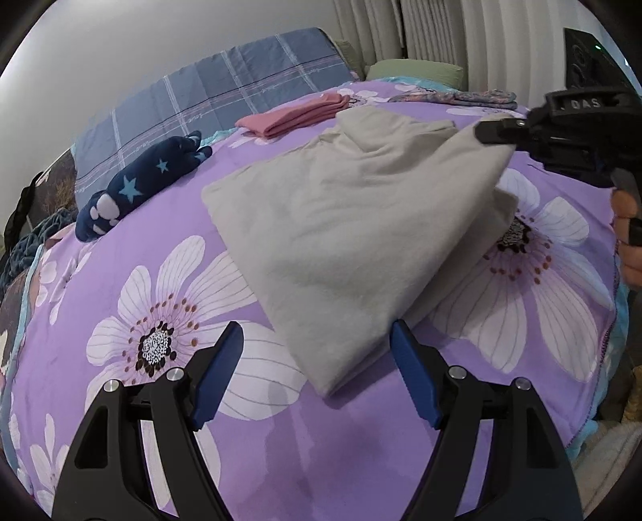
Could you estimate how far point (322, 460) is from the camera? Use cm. 9.4
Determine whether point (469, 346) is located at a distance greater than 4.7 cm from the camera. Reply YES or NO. YES
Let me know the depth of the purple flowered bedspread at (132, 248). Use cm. 28.2
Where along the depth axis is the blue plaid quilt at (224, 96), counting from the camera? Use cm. 87.4
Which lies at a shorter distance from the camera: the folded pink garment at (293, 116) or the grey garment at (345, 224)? grey garment
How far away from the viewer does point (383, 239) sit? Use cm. 14.1
